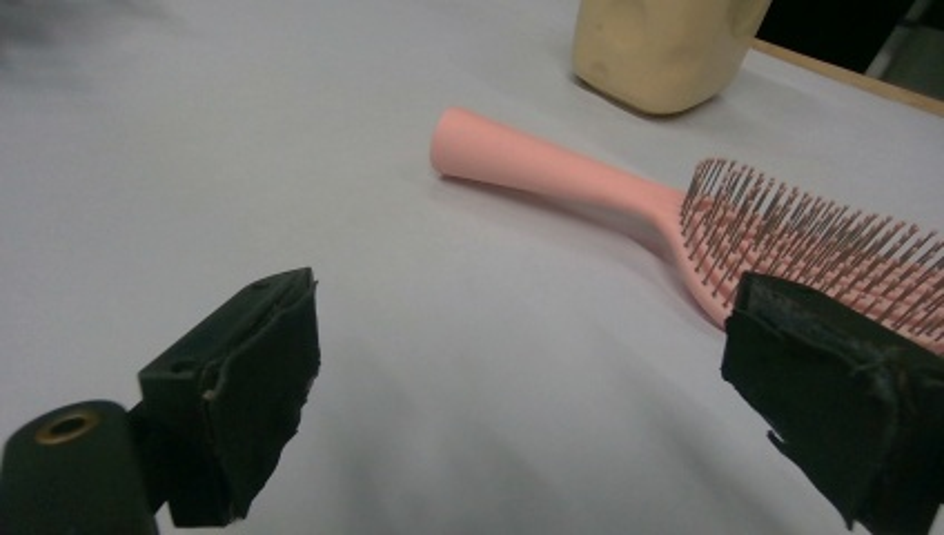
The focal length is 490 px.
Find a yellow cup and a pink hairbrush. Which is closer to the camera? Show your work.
Yellow cup: pixel (666, 52), depth ≈ 25.0 cm
Pink hairbrush: pixel (713, 224), depth ≈ 18.4 cm
Compare the depths: 18.4 < 25.0
Answer: pink hairbrush
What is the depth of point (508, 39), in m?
0.358
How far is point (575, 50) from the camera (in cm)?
29.7
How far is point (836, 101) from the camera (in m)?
0.321
